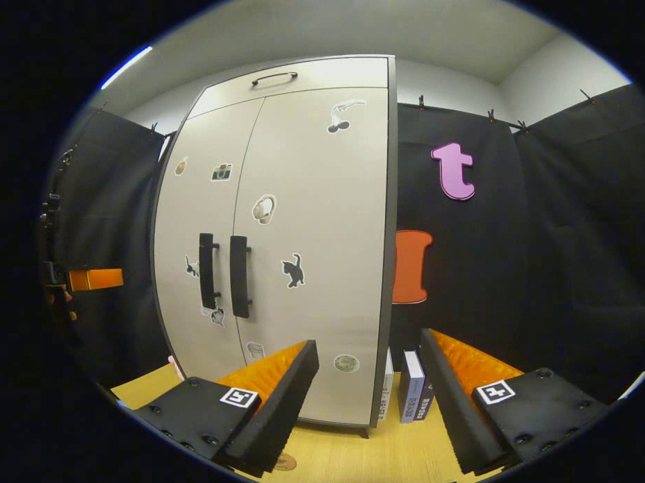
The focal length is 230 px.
Would pixel column 411, row 87 be more than 200 centimetres from the camera in this shot? Reply YES or NO.
NO

Give me the range from the camera to pixel column 240, row 344.
39.2 centimetres

Is pixel column 489, row 301 farther from the camera than pixel column 358, row 150? Reply YES or NO.
YES

Is pixel column 245, row 375 at less than 6 centimetres from the camera? Reply YES or NO.
NO

